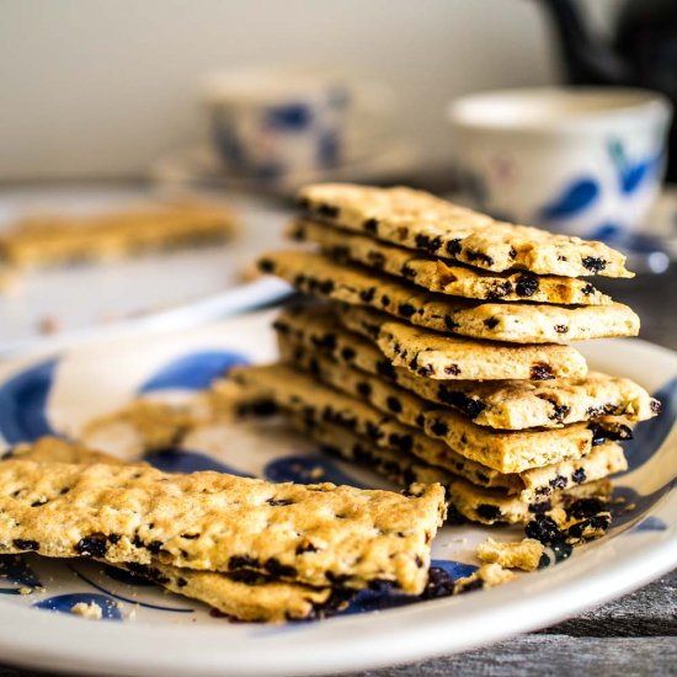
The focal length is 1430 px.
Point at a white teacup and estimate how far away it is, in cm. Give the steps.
Position in the image: (289, 120)
Edge pixels: (211, 122), (388, 115)
Apparent size = √((388 − 211)² + (122 − 115)²) = 177 px
Physical size ≈ 9.1 cm
Depth = focal length × physical size / apparent size = 1430 × 9.1 / 177 = 73.5 cm
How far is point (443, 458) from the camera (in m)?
0.389
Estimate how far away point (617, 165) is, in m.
0.577
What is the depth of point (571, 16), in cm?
64.6
